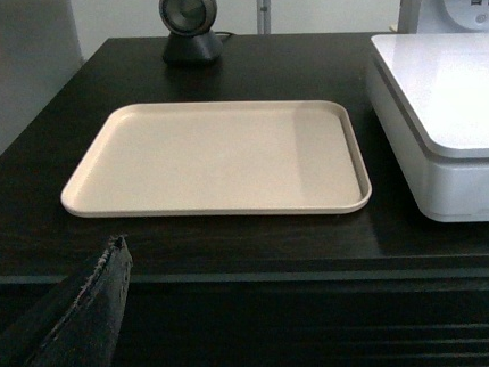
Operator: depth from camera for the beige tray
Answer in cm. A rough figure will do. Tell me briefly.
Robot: 51 cm or so.
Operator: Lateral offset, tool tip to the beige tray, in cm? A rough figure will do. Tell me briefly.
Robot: 5 cm left or so.
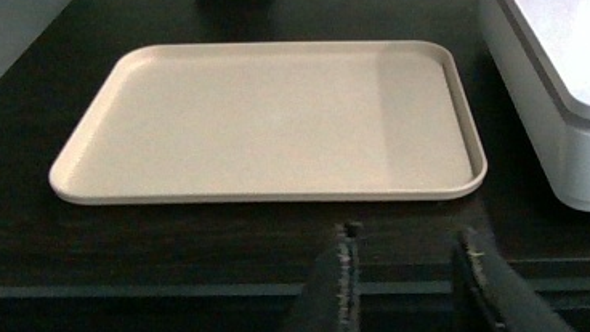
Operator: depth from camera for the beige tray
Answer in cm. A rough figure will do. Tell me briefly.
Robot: 51 cm or so.
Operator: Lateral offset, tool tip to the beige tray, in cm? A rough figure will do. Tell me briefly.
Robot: 5 cm left or so.
